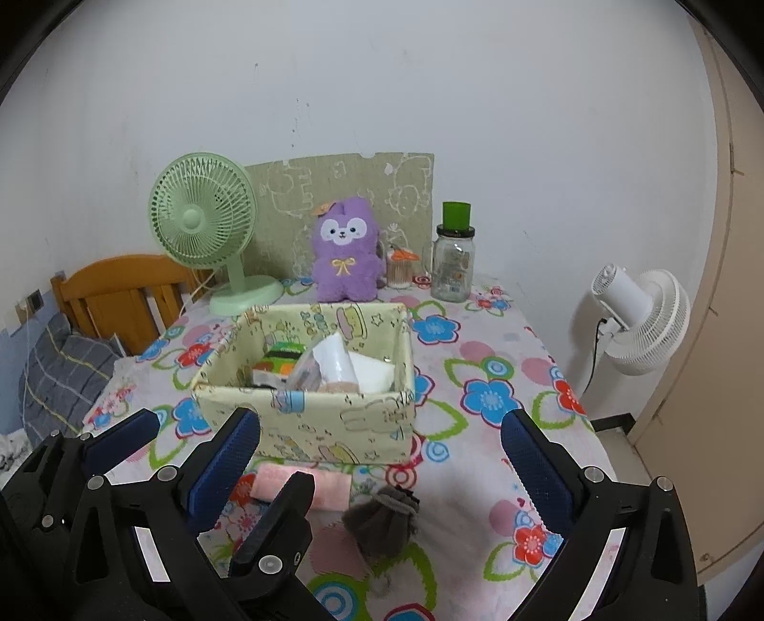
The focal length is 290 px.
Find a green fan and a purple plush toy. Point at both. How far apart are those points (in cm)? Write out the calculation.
Green fan: at (203, 206), depth ≈ 38.4 cm
Purple plush toy: at (348, 266), depth ≈ 53.5 cm
Offset across the image ≈ 24.3 cm
Depth offset = 53.5 - 38.4 = 15.1 cm
Distance = sqrt(offset across the image^2 + depth offset^2) = sqrt(24.3^2 + 15.1^2) = 28.6 cm
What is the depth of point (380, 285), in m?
0.62
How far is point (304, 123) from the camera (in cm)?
50.4
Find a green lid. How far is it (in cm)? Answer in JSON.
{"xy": [454, 212], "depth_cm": 47.6}
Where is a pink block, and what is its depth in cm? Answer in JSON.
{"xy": [333, 486], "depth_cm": 23.6}
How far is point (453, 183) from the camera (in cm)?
56.9
